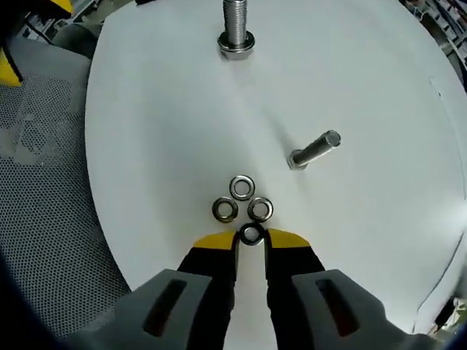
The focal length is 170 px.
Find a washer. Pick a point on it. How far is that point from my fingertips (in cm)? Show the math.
Where the fingertips would meet: at (257, 224), depth ≈ 12.8 cm
Washer: at (242, 178), depth ≈ 13.4 cm
Forward = object depth - fingertip depth = 13.4 - 12.8 = 0.6 cm
Right of the fingertips ≈ -1.2 cm
Down from the fingertips ≈ -3.6 cm
Straight-line distance = √(forward² + right² + down²) = √(0.6² + (-1.2)² + (-3.6)²) = 3.8 cm
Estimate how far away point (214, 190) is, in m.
0.13
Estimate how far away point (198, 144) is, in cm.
14.0
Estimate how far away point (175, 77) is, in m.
0.15
